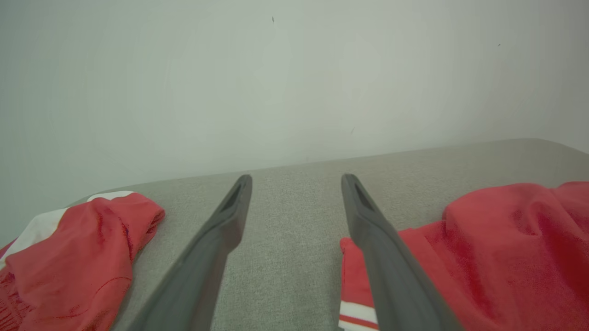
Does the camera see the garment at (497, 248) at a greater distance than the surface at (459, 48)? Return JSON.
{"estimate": false}
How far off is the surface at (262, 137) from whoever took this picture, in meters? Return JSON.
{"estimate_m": 0.521}
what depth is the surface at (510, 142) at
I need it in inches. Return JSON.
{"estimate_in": 19.4}
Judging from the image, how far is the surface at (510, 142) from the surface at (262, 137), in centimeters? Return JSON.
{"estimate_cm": 57.2}
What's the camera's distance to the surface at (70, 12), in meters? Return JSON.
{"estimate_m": 0.350}
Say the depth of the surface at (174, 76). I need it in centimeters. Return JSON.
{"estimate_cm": 42.9}
